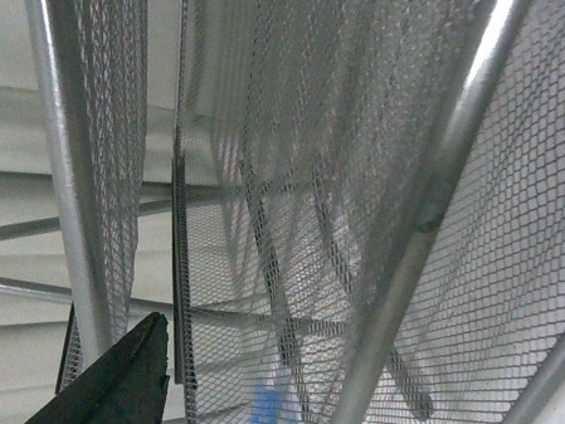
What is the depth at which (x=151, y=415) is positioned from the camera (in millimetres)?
93

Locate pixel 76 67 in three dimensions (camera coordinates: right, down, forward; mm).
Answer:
(-36, -25, 89)

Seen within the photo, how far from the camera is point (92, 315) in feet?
0.380

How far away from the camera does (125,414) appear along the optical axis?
0.083m

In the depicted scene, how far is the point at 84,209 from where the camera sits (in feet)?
0.336

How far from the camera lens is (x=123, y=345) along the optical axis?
9.0 centimetres

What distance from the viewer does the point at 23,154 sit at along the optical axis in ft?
1.302

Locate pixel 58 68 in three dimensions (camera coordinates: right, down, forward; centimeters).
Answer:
(-3.8, -2.4, 8.6)

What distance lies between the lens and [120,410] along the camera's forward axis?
8.2 centimetres

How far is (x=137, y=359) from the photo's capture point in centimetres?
8.7

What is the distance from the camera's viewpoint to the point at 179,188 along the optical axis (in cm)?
34.5

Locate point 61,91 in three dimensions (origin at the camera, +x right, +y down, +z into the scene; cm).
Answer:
(-3.8, -2.1, 8.8)
